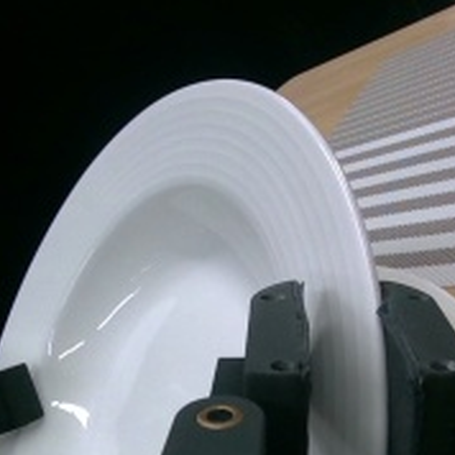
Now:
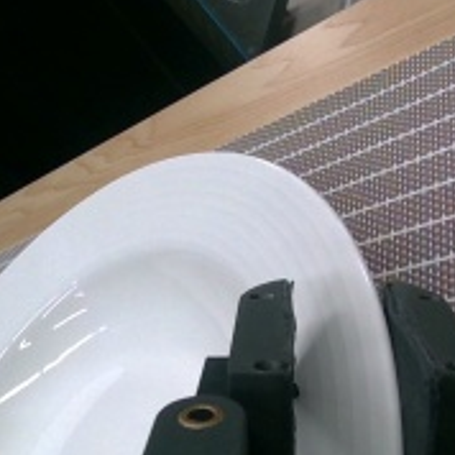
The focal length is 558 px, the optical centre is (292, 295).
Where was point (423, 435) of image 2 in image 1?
on the gripper
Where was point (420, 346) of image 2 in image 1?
on the gripper
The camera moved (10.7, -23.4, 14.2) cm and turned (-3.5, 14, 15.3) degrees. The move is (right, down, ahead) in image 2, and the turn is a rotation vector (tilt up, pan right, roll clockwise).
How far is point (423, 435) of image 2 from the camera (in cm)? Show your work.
In image 1: it moves with the camera, so can't triangulate
Depth ≈ 7.4 cm
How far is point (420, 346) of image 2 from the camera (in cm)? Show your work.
In image 1: it moves with the camera, so can't triangulate
Depth ≈ 7.8 cm
